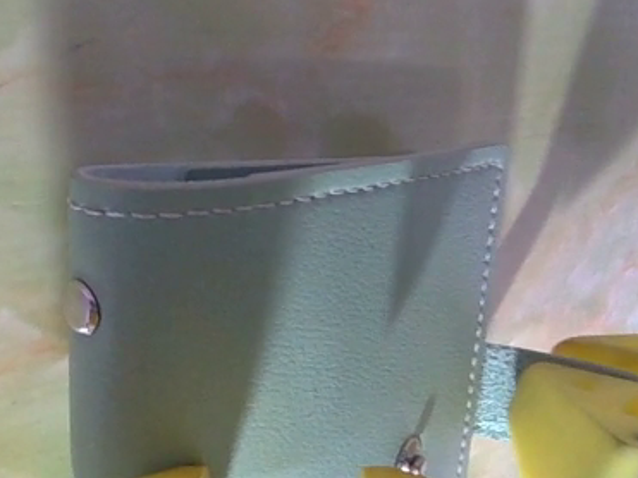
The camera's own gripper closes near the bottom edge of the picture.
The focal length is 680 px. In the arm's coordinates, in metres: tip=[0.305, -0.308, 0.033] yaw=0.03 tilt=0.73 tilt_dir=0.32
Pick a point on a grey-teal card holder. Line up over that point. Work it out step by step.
Grey-teal card holder: pixel (288, 320)
Spot straight below the gripper: (276, 453)
Offset right in the picture ≈ 0.003 m
Offset up in the picture ≈ 0.021 m
Picture right, in the arm's axes = (cos(yaw), sin(yaw)) = (cos(0.03), sin(0.03)) = (1.000, 0.030)
Picture up, in the arm's axes = (-sin(yaw), cos(yaw)) = (-0.030, 1.000)
Move = offset right × picture right + offset up × picture up = 0.003 × (1.000, 0.030) + 0.021 × (-0.030, 1.000) = (0.002, 0.021) m
Goal = tip + move = (0.305, -0.308) + (0.002, 0.021) = (0.307, -0.287) m
Length of the move = √(0.002² + 0.021²) = 0.021 m
Already lined up (within 0.02 m)? 0.021 ≥ 0.02, so no
